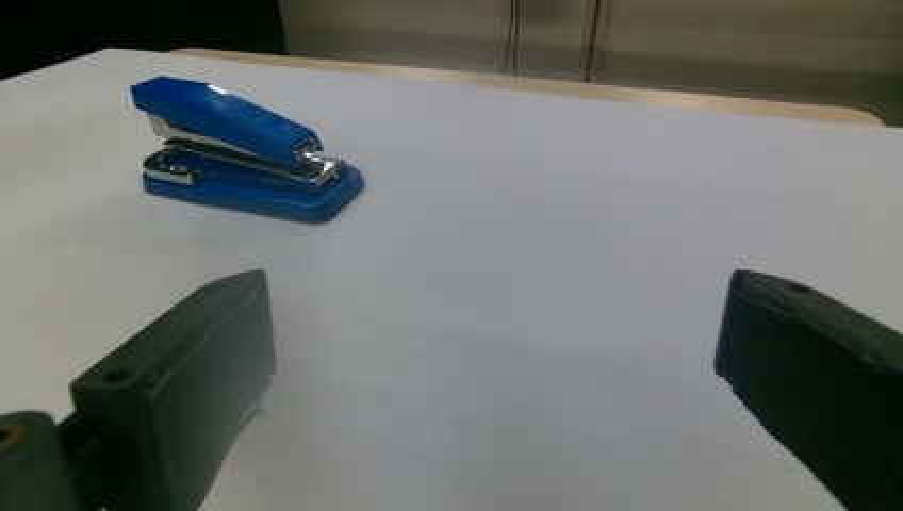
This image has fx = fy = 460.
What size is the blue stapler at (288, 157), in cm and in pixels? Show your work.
Actual span ~ 12.4 cm
Edges: (161, 135), (358, 170)
Span in the image = sqrt((358 - 161)**2 + (170 - 135)**2) = 200 px
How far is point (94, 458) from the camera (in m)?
0.055
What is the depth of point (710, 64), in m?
1.280
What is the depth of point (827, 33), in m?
1.154
